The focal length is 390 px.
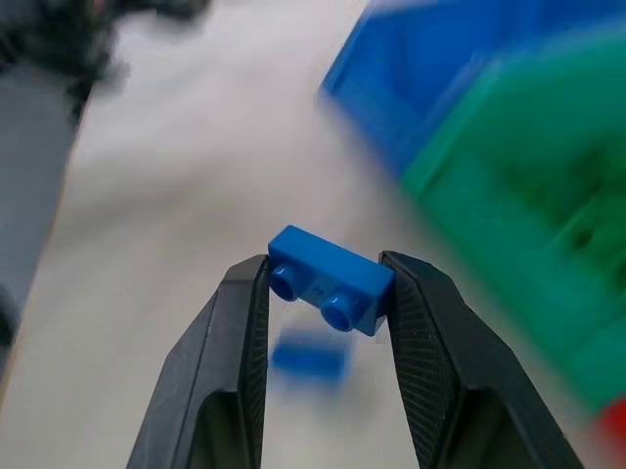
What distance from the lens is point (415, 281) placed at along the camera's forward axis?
7.8 cm

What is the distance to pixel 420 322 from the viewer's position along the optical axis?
7.2cm

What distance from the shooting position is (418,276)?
0.261 ft

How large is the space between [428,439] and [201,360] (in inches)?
1.64

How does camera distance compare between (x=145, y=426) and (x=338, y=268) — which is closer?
(x=145, y=426)

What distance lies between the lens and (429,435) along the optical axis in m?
0.066

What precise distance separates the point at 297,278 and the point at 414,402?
3.9cm

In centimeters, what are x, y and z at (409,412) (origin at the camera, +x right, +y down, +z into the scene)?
(2.1, 3.7, 8.0)

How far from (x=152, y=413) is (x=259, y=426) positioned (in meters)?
0.022

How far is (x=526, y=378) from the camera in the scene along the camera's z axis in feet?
0.195

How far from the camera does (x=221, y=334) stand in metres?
0.066

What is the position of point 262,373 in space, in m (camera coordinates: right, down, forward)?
(-0.009, 0.027, 0.075)

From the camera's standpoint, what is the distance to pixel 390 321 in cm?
9.3

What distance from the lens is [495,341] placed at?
0.210 ft

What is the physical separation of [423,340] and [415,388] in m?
0.012

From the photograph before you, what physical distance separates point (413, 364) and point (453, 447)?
0.017m

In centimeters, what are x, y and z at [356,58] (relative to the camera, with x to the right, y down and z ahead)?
(3.1, -11.0, 24.2)

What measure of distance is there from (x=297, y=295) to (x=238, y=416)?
4.3 centimetres

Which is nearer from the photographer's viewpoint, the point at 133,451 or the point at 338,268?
the point at 133,451

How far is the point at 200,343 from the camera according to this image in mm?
65
